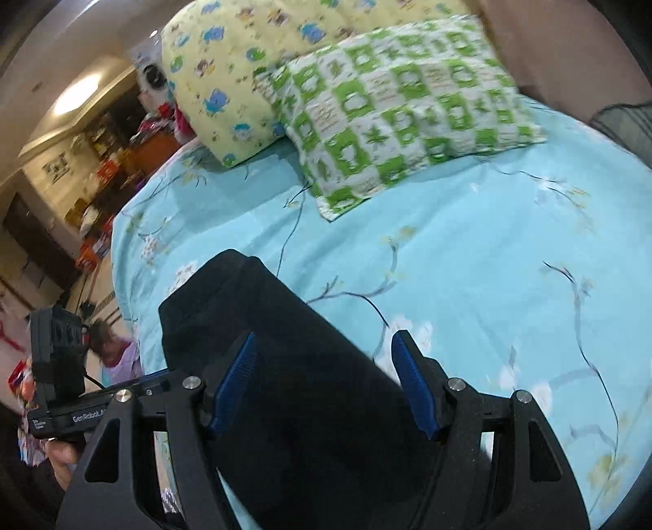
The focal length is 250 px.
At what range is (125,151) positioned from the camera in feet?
8.14

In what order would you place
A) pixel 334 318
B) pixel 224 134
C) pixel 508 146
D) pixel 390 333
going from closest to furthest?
1. pixel 390 333
2. pixel 334 318
3. pixel 508 146
4. pixel 224 134

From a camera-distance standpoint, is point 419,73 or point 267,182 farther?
point 267,182

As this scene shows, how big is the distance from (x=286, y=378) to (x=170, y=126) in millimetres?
2625

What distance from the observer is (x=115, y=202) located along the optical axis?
257.8cm

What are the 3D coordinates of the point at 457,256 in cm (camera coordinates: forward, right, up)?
(19.3, 11.4, 1.2)

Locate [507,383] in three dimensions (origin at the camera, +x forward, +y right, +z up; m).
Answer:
(0.126, 0.127, -0.078)

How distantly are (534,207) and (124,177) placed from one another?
13.940ft

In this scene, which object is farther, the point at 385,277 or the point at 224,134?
the point at 224,134

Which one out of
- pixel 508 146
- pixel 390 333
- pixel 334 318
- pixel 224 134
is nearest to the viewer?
pixel 390 333

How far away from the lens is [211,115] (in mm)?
269

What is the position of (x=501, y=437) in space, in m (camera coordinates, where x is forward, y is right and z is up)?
(0.056, 0.062, -0.058)

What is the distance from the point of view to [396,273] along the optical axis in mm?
206

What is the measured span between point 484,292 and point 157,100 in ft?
9.57

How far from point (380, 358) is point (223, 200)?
0.30m

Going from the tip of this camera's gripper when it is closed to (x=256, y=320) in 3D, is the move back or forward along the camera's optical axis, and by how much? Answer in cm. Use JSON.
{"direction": "forward", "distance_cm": 5.8}

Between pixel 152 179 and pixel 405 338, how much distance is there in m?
0.46

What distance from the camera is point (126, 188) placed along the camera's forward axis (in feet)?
8.59

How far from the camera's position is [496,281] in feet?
0.55

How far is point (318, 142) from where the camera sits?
25.2 centimetres

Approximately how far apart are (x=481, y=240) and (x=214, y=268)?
24.5 cm

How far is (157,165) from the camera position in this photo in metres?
1.83

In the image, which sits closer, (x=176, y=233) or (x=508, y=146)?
(x=508, y=146)

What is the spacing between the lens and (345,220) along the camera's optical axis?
255 millimetres

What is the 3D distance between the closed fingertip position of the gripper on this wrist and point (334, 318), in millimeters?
74

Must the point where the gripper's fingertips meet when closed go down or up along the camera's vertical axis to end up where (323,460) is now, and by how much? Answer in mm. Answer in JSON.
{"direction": "down", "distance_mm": 85}

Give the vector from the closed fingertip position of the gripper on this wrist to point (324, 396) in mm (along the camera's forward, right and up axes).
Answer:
(21, -1, -46)
